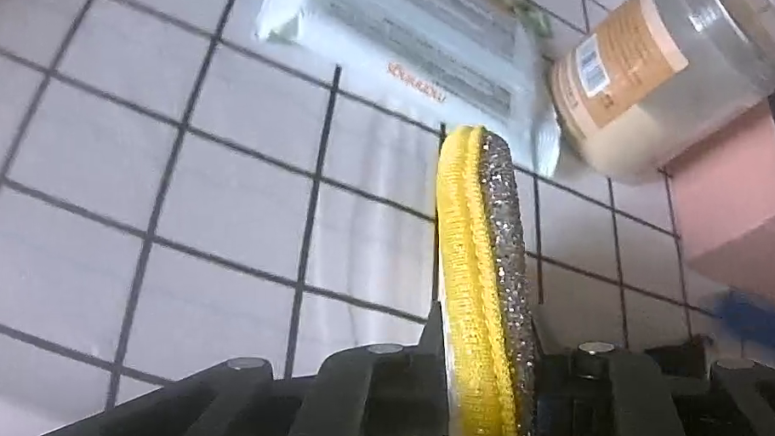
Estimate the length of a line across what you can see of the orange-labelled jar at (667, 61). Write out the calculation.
Real span ≈ 7.0 cm
Edge pixels: (624, 1), (716, 131)
Apparent span = √((716 - 624)² + (131 - 1)²) = 159 px
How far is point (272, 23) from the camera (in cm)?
21.3
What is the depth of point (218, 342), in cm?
16.0
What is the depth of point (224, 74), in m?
0.200
